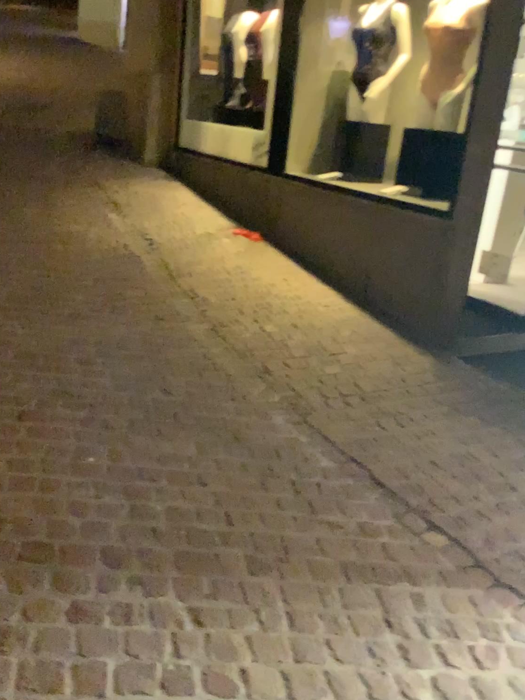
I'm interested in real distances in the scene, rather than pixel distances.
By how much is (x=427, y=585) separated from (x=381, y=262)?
2625 mm

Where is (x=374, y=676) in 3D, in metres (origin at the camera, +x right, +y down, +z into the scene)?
(0.28, 0.83, 1.85)

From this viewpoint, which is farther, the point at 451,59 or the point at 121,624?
the point at 451,59

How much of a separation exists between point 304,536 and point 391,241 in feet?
8.28

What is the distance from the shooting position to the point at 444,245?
13.4 ft

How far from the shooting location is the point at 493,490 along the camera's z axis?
112 inches

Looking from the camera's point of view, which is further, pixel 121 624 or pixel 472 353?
pixel 472 353

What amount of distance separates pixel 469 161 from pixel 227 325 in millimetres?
1508

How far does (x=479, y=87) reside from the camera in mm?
3766

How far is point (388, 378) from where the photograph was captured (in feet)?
11.9

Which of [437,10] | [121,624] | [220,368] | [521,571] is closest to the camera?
[121,624]

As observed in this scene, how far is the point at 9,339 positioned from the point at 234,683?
202cm

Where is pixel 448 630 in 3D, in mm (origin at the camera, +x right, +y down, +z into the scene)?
(526, 796, 2080)

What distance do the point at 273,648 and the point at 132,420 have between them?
1188 mm

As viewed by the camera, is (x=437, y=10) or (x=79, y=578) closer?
(x=79, y=578)

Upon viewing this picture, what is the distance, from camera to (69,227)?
494 cm

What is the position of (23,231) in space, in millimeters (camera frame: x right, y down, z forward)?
(-1527, -759, 4692)

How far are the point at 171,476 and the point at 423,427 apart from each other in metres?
1.24

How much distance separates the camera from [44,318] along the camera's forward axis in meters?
3.53

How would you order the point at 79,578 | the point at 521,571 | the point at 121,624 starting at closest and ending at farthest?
the point at 121,624 < the point at 79,578 < the point at 521,571

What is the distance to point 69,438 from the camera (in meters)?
2.58

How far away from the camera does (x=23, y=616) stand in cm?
176

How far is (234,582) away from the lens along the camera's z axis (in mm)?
2066
